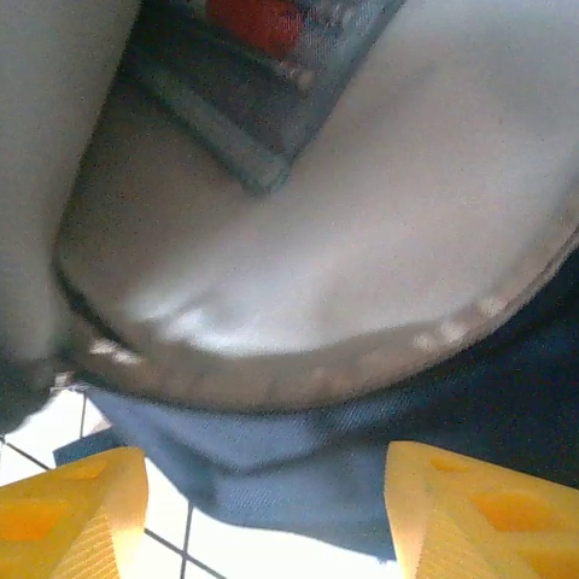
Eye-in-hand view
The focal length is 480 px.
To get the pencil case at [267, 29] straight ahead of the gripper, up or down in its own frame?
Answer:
It's up.
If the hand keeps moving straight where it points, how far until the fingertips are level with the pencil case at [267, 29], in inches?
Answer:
3.5 in in the pointing direction.
